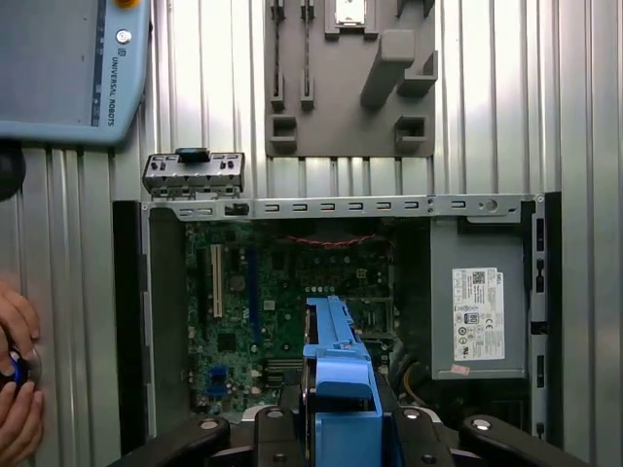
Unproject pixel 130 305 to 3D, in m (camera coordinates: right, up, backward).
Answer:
(-0.146, -0.054, -0.309)

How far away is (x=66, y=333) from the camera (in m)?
0.486

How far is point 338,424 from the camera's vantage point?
119 mm

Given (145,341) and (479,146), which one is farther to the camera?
(479,146)

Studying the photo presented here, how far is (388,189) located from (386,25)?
0.652ft

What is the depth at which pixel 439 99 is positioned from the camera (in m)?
0.477

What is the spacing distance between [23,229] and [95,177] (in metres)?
0.114

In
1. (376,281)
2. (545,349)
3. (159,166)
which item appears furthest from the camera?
(376,281)

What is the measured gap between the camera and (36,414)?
0.472m

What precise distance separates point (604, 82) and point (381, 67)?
0.328 metres

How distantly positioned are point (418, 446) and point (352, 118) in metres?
0.426

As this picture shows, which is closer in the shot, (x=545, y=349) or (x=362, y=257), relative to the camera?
(x=545, y=349)

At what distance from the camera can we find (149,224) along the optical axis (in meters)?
0.314

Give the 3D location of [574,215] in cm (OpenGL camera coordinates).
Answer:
(33.0, 2.9, -47.8)

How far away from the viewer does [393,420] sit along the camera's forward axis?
0.373ft

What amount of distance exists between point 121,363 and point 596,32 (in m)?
0.643

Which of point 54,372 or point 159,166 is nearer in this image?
point 159,166

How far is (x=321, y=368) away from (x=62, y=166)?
1.615 ft

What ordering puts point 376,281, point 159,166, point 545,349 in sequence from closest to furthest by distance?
point 545,349
point 159,166
point 376,281

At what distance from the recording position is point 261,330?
45.7 cm

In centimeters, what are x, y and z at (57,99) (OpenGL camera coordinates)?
(-29.8, 16.4, -44.7)

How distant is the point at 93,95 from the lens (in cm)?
44.6

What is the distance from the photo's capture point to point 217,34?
1.564 ft
